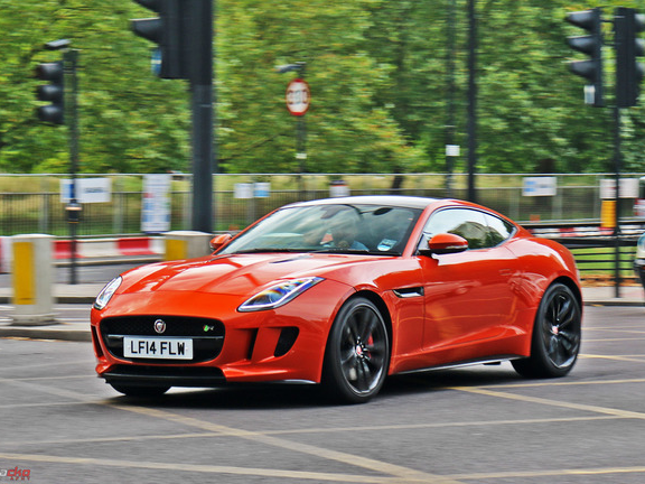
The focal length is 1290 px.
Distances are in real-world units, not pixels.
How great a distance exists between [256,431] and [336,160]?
35.5 meters

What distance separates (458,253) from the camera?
28.7ft

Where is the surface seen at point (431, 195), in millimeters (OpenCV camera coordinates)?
(3356, -1428, 39588)

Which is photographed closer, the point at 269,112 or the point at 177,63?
the point at 177,63

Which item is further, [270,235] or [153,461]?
[270,235]

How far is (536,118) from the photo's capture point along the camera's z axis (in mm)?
44175

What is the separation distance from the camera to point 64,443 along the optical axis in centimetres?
627

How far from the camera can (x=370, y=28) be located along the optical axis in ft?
148

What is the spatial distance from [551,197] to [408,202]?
3455 cm

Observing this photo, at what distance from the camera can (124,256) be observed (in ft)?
98.1

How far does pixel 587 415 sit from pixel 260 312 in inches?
77.2

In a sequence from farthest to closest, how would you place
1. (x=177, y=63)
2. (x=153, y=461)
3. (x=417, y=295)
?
1. (x=177, y=63)
2. (x=417, y=295)
3. (x=153, y=461)

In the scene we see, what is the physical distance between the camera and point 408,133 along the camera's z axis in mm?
45745

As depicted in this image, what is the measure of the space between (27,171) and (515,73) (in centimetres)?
1681

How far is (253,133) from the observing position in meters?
41.4

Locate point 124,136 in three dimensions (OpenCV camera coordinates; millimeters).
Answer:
(-5485, -2937, 35760)

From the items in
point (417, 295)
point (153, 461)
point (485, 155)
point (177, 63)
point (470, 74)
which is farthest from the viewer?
point (485, 155)

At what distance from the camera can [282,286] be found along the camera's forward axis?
7395mm

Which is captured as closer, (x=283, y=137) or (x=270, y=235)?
(x=270, y=235)

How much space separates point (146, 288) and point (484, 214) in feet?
9.36

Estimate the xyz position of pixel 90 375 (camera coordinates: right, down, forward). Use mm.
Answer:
(-1709, 984, 9480)

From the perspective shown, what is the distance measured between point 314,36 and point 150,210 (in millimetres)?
13446

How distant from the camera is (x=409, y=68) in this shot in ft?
147
